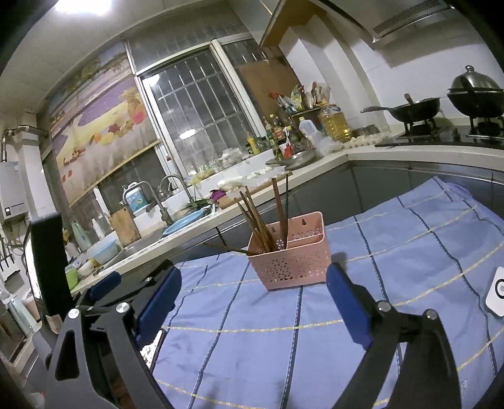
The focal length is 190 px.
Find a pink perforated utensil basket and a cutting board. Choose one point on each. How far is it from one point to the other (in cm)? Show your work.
Pink perforated utensil basket: pixel (303, 263), depth ~ 35.5 cm
Cutting board: pixel (121, 220), depth ~ 120.5 cm
Difference in the image plane ~ 108.3 cm
Depth difference = 120.5 - 35.5 = 85.0 cm
Straight-line distance = sqrt(difference in the image plane**2 + depth difference**2) = sqrt(108.3**2 + 85.0**2) = 137.7 cm
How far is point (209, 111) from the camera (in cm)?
142.2
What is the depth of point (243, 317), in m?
0.367
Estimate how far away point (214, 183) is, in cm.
130.4
